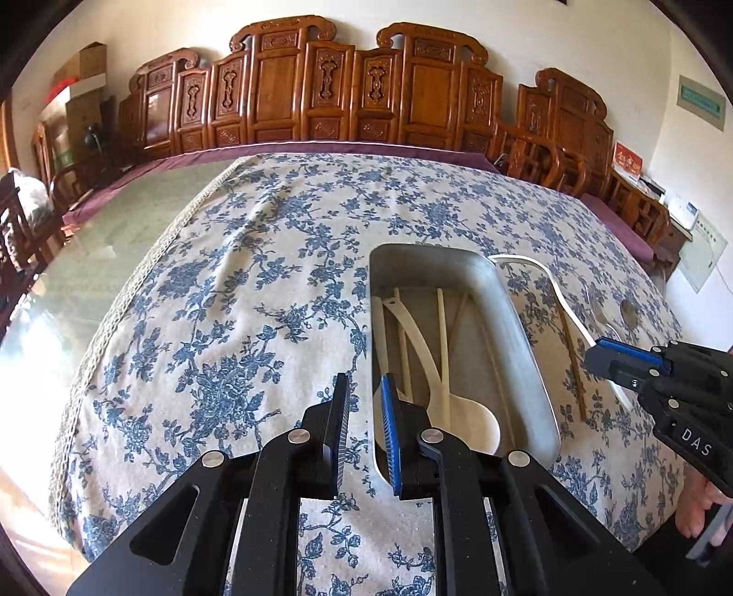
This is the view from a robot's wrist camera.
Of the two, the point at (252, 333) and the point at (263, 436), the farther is the point at (252, 333).
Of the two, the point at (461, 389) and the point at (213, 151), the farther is the point at (213, 151).
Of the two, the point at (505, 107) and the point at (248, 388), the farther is the point at (505, 107).
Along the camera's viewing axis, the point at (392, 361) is 230 mm out.
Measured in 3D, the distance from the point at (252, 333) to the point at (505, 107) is 1501 mm.
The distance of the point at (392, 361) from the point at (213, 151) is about 1325 mm.
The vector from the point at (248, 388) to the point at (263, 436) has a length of 44 mm.
